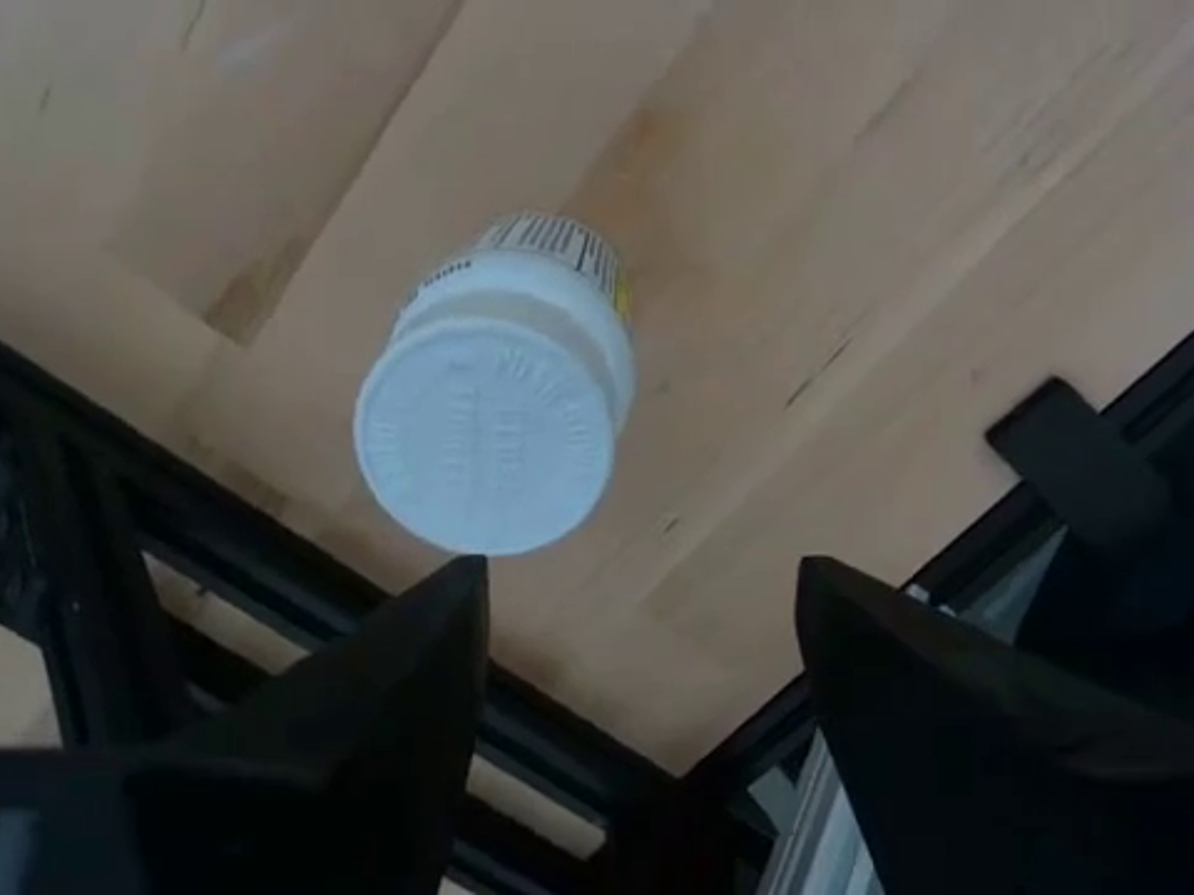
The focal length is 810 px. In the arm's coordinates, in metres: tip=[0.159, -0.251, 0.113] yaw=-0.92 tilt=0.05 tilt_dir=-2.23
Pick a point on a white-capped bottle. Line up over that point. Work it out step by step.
White-capped bottle: pixel (501, 413)
Going straight down, the gripper lands at: (612, 346)
Error right in the image ≈ -0.023 m
Error up in the image ≈ 0.013 m, after correcting for the viewing angle (in raw pixels, the point is below the landing spot)
Image right, in the arm's axes = (cos(yaw), sin(yaw)) = (cos(-0.92), sin(-0.92)) = (0.606, -0.796)
Image up, in the arm's axes = (-sin(yaw), cos(yaw)) = (0.796, 0.606)
Move = error right * image right + error up * image up = -0.023 * (0.606, -0.796) + 0.013 * (0.796, 0.606) = (-0.004, 0.026) m
Target = tip + move = (0.159, -0.251) + (-0.004, 0.026) = (0.155, -0.225) m
Length of the move = sqrt((-0.004)^2 + 0.026^2) = 0.026 m
Lined up already (within 0.02 m)? 0.026 >= 0.02, so no
